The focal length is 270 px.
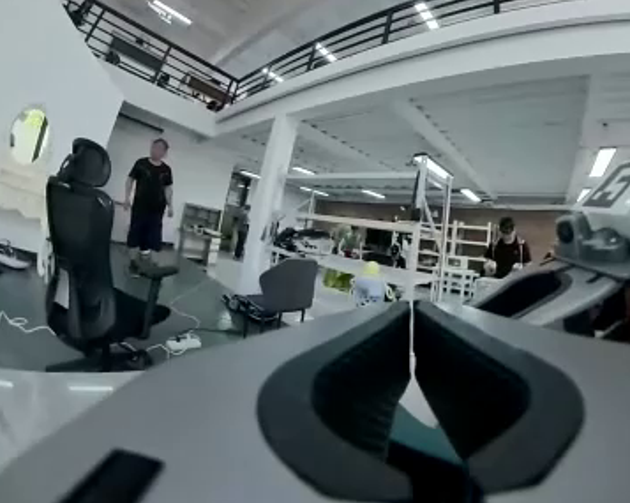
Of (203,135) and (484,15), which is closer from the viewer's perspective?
(484,15)

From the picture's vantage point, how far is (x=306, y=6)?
12.400ft

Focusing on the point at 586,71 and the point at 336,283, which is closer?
the point at 586,71

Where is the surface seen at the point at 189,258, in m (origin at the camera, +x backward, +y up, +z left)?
(-6.426, -0.244, 2.862)

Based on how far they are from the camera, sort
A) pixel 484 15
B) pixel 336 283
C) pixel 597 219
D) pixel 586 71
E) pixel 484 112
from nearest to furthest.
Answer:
pixel 597 219
pixel 586 71
pixel 484 15
pixel 484 112
pixel 336 283

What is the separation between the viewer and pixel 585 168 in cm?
249.2

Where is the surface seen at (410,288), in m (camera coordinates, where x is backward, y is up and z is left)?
(-1.986, -0.305, -0.699)

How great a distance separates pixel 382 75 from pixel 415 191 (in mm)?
1222

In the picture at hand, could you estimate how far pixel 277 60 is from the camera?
402.5 centimetres

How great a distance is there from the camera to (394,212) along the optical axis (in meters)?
6.499

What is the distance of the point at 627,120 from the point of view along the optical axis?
1.343m

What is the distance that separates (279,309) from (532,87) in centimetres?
308.0

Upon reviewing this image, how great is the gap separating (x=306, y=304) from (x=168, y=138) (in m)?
5.247

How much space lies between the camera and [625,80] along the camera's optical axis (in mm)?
928

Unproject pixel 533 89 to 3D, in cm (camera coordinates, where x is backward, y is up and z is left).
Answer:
(-166.9, 153.7, -209.6)

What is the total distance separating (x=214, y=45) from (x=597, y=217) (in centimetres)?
927.7

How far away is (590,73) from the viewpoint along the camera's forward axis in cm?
88.9

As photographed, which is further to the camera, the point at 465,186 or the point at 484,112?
the point at 465,186

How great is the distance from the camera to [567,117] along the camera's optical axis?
72.82 inches

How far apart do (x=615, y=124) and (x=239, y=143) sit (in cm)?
676.8

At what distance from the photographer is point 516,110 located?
6.928ft

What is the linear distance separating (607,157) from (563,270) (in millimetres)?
3663

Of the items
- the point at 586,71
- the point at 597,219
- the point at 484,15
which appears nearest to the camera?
the point at 597,219
